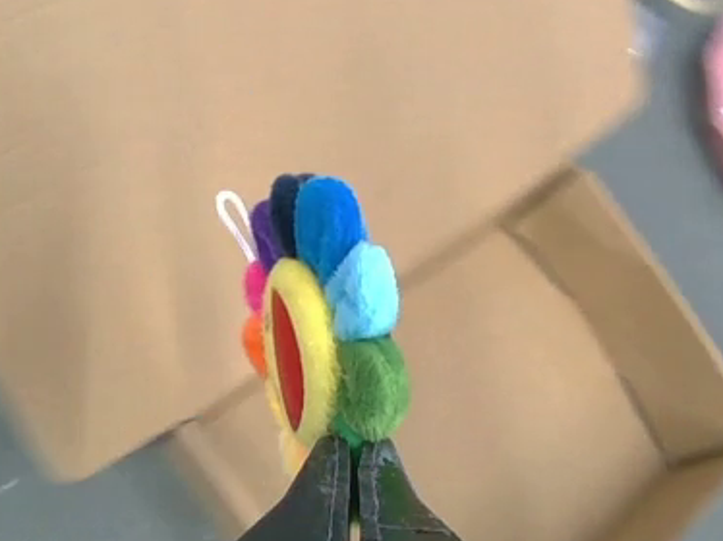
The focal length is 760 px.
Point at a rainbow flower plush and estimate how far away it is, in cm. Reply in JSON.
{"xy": [318, 284], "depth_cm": 13.7}
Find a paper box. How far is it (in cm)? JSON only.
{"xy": [580, 420], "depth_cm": 44.3}
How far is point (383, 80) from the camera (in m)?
0.319
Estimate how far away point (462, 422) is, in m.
0.414
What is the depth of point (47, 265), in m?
0.247
